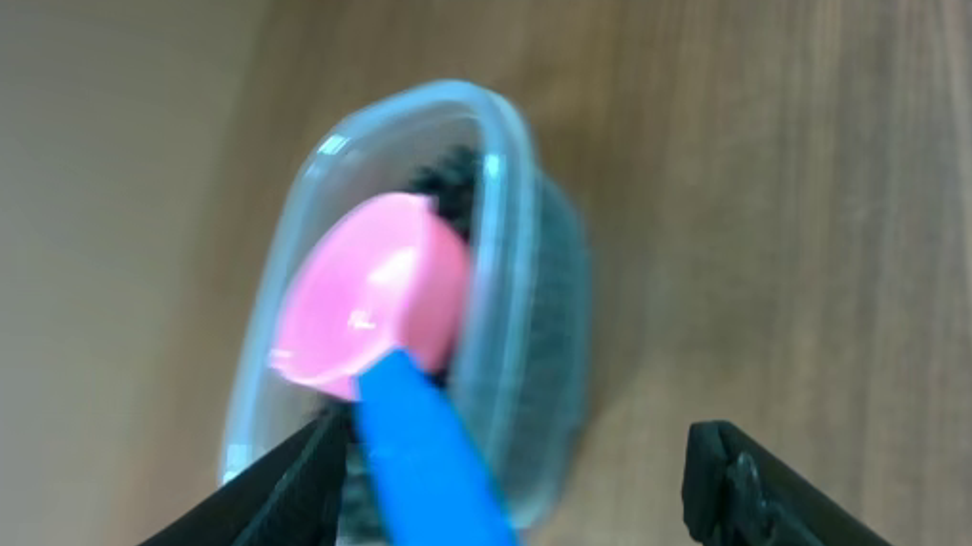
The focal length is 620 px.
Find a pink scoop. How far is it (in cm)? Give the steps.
Location: (409, 254)
Endpoints: (343, 398), (410, 195)
Span in pixels = √((410 - 343)² + (398 - 195)²) = 214 px
Real span ≈ 7.0 cm
Distance from the camera = focal length · real span / span in pixels = 620 · 7.0 / 214 = 20.3 cm
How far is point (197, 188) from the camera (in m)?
0.512
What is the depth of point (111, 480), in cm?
43.7
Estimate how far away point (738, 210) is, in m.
0.210
